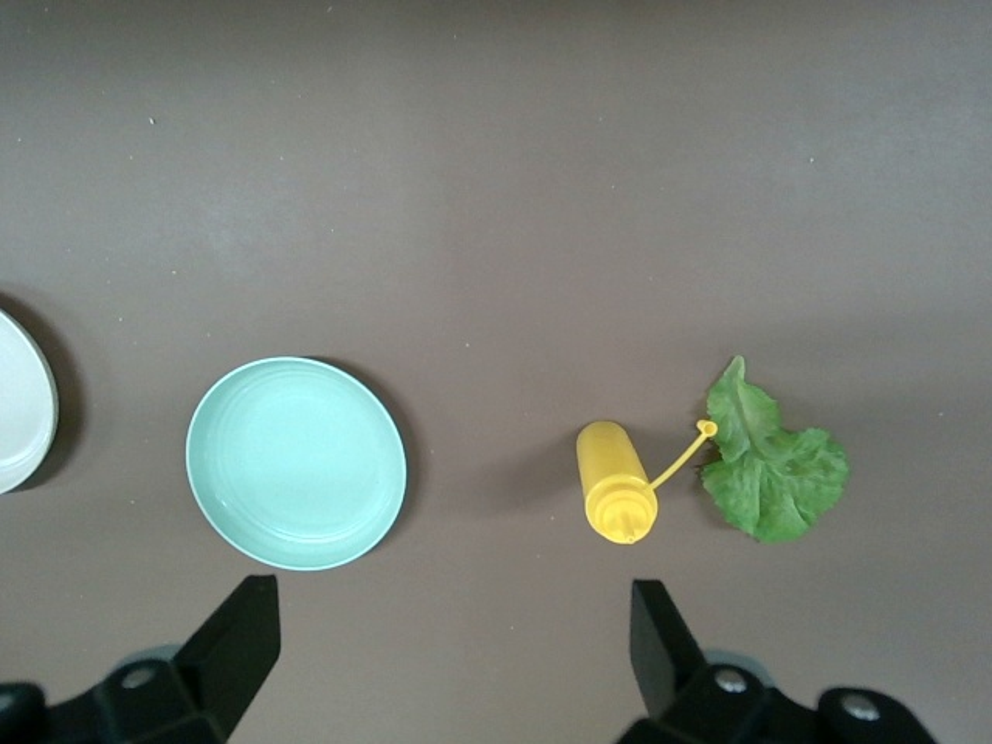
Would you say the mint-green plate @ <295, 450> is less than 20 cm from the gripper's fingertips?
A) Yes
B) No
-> B
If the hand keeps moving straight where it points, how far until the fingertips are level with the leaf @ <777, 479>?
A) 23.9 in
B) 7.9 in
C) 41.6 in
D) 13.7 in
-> D
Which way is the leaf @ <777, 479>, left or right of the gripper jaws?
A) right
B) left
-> A
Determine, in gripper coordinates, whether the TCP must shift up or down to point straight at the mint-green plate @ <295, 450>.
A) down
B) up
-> A
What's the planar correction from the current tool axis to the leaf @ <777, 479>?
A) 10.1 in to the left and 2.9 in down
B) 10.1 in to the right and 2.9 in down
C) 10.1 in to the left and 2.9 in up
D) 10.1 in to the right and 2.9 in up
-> B
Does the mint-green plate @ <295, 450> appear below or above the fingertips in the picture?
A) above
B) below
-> A
